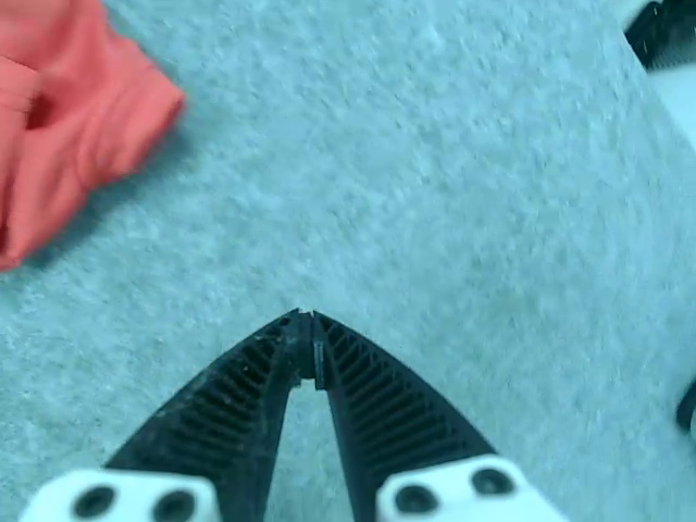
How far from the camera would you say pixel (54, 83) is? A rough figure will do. 9 inches
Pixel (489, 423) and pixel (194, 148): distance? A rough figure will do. 10 inches
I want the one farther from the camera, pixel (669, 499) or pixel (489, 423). pixel (669, 499)
